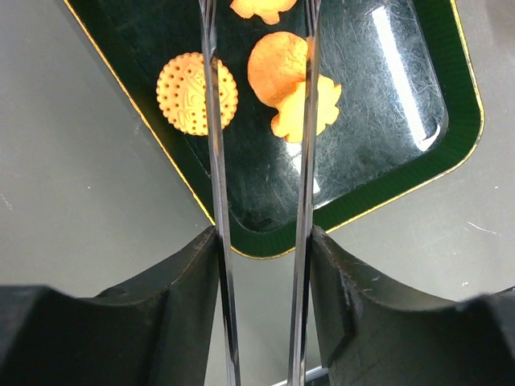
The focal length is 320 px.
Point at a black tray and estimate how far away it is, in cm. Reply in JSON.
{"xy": [396, 137], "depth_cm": 21.2}
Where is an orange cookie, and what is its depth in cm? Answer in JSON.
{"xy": [276, 68], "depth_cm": 18.3}
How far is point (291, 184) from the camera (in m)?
0.220
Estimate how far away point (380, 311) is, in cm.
5.4
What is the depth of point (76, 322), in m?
0.044
